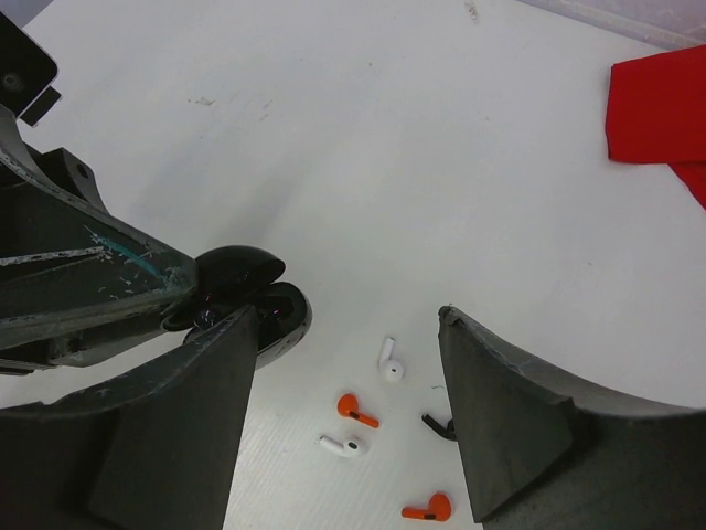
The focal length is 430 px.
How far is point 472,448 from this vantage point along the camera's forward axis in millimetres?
110

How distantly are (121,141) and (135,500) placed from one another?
439 millimetres

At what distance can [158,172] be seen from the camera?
1.338 feet

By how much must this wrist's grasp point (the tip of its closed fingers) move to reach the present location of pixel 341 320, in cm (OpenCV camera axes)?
(-0.7, 2.6, 19.1)

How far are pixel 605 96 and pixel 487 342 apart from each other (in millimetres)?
395

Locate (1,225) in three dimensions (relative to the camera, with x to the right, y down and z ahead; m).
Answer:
(-0.120, -0.014, 0.146)

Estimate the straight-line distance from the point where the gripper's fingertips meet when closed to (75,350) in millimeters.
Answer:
108

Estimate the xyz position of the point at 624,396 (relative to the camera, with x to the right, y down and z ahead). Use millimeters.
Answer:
(47, 23, 74)

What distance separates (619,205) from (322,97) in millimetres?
286

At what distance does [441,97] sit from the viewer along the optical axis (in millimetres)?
412

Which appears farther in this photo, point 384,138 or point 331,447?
point 384,138

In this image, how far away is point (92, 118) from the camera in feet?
1.45

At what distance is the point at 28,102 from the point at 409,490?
316 mm

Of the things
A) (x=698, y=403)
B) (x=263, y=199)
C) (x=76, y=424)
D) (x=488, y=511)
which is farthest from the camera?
(x=263, y=199)

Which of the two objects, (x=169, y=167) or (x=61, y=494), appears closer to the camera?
(x=61, y=494)

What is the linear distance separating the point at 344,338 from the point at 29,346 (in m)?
0.21

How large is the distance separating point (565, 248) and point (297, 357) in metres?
0.23

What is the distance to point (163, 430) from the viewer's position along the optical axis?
0.07 metres

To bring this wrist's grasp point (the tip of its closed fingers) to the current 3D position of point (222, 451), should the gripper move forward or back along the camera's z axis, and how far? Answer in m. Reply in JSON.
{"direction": "back", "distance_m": 0.042}

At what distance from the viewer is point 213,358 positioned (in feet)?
0.33

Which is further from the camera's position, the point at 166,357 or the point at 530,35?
the point at 530,35

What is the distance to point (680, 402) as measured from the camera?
0.30 meters

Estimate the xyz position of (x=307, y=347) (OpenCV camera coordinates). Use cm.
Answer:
(-3.5, 6.3, 33.5)

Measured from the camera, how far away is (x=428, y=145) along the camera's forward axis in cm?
39.4

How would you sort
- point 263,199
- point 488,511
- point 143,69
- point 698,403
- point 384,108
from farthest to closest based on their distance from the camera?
point 143,69 → point 384,108 → point 263,199 → point 698,403 → point 488,511

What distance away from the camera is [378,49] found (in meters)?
0.44

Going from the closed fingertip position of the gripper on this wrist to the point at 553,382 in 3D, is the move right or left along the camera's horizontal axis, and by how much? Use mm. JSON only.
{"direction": "right", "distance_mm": 41}
